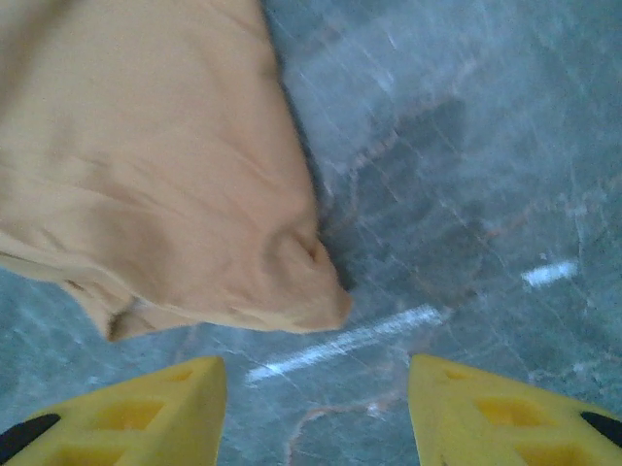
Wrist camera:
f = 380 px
- Operator question: is the t-shirt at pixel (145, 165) on the right of the gripper?
- no
- Given the gripper's current pointing direction, how far ahead of the fingertips is the t-shirt?
- 2.9 inches
